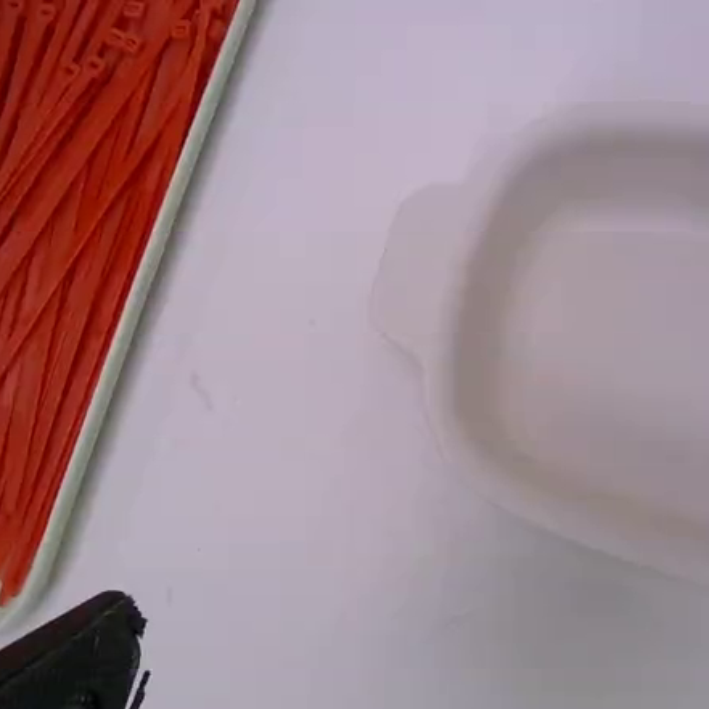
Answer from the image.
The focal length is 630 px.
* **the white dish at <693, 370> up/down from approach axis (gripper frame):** 0.021 m down.
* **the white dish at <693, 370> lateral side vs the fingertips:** Right.
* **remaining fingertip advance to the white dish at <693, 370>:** 0.142 m.
